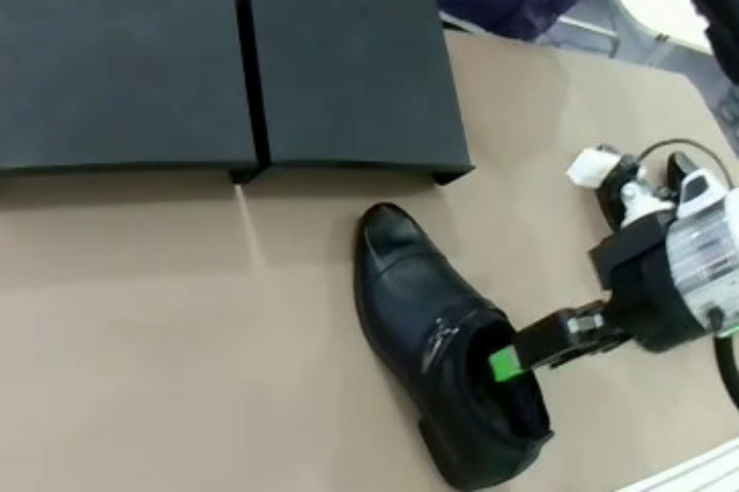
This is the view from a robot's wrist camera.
Operator: Do you know how wide the shoe @ (433, 331) is? Reply in plain English.
Robot: 102 millimetres wide.
Operator: At what distance from the camera does the shoe @ (433, 331) appear? Reply in plain English.
Robot: Depth: 586 millimetres.
